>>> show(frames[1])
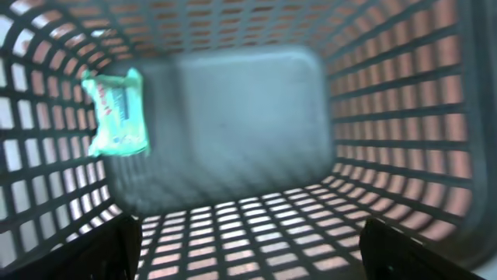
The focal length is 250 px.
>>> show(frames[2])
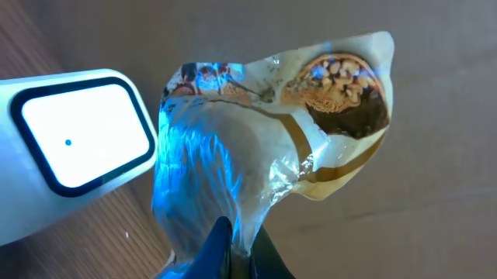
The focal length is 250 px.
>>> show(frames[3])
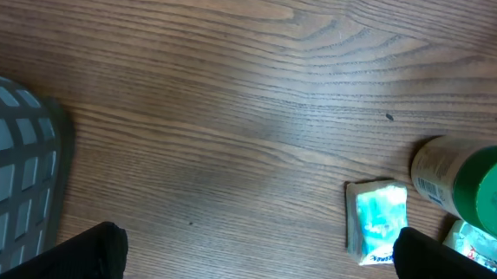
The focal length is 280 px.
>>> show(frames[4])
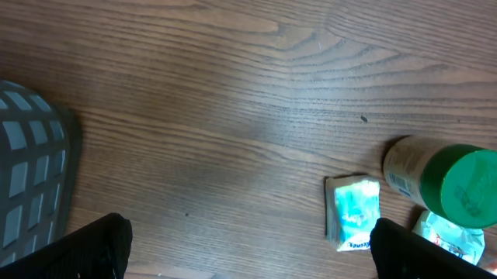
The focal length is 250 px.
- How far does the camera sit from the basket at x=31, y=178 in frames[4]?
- 18.0 cm
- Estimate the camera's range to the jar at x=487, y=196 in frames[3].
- 18.8 cm
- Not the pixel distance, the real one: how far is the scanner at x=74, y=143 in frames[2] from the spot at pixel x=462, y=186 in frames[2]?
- 33.0 cm
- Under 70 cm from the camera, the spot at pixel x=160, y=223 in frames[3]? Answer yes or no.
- Yes
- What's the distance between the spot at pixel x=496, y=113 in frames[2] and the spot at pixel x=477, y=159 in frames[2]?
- 4.3 cm
